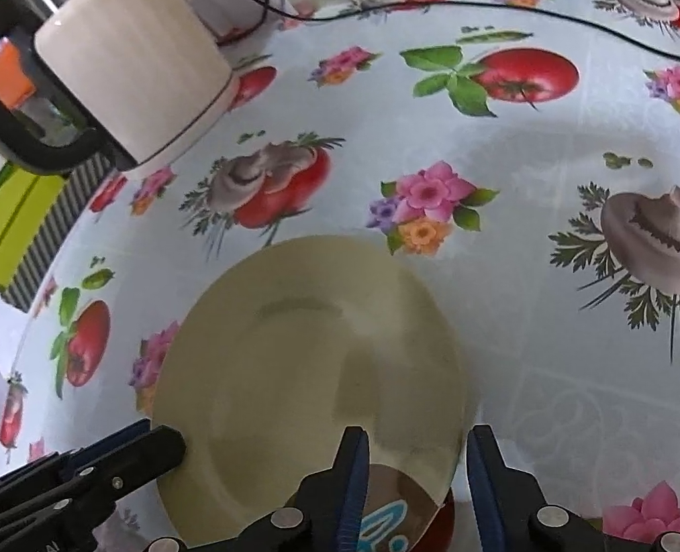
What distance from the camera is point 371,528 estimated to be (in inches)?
4.53

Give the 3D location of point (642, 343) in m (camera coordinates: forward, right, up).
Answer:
(0.120, 0.110, -0.022)

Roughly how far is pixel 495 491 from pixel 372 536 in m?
0.06

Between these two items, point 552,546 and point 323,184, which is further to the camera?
point 323,184

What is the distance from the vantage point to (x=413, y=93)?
0.792 feet

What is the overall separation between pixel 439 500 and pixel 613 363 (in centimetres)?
8.0

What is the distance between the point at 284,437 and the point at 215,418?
4.0 centimetres

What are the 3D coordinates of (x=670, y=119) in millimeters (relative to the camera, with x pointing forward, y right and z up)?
(160, 171, 95)

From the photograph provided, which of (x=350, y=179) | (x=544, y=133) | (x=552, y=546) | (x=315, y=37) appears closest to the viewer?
(x=552, y=546)

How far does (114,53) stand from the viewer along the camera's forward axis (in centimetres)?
24.9

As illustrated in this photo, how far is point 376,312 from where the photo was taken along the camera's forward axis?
0.15m

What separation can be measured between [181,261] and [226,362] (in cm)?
9.9

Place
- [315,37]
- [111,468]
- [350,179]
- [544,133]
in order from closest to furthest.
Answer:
[111,468] → [544,133] → [350,179] → [315,37]

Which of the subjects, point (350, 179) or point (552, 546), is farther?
point (350, 179)

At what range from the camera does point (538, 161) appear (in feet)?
0.58

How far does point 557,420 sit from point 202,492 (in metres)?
0.15

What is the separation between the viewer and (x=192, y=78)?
0.30 m

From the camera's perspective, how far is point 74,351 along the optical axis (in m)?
0.27

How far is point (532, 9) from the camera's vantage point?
0.822ft

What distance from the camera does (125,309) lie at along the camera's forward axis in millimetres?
259

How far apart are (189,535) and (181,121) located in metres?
0.30

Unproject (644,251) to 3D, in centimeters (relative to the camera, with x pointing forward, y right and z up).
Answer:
(13.5, 12.3, 1.4)

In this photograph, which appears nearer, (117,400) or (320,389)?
(320,389)
